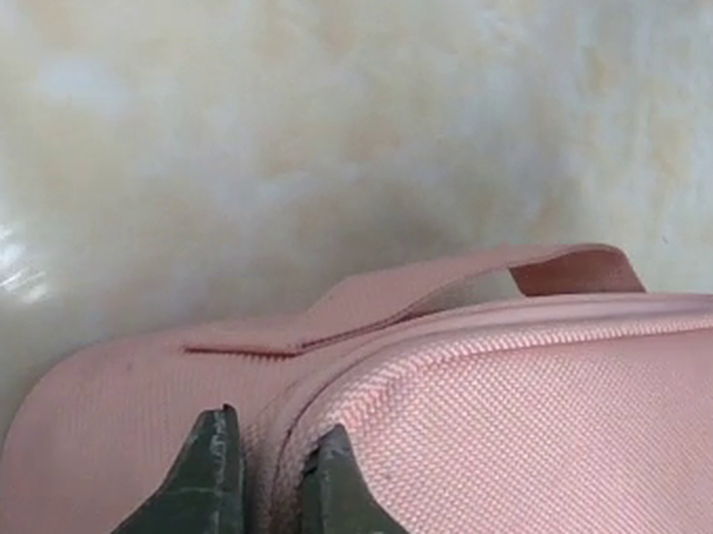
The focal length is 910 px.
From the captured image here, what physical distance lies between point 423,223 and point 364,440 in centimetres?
17.0

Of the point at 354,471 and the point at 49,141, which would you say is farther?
the point at 49,141

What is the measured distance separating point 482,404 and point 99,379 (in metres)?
0.08

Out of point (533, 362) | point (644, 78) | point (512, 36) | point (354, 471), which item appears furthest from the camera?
point (644, 78)

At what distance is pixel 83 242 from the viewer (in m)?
0.21

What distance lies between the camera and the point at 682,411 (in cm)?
22.3

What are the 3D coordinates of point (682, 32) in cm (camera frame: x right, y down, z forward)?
(16.2, -11.6, 47.9)

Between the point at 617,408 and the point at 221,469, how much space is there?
115 mm

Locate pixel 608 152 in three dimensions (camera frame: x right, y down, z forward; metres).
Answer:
(0.110, -0.050, 0.417)

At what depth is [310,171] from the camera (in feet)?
0.89

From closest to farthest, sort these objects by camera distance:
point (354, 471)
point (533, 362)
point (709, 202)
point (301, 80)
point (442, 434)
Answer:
point (354, 471) → point (442, 434) → point (533, 362) → point (301, 80) → point (709, 202)

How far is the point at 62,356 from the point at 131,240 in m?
0.03

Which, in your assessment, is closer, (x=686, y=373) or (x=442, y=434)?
(x=442, y=434)

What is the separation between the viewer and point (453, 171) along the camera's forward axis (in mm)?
326

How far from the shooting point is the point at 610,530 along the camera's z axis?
201mm

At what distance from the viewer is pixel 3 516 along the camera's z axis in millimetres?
187

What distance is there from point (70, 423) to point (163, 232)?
64mm

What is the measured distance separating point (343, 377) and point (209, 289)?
0.323 ft

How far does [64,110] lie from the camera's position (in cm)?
20.8

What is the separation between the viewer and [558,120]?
382mm

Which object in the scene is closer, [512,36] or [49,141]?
[49,141]

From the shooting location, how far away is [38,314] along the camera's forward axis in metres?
0.20

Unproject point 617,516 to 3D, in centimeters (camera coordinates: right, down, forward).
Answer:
(5.7, 5.5, 20.3)
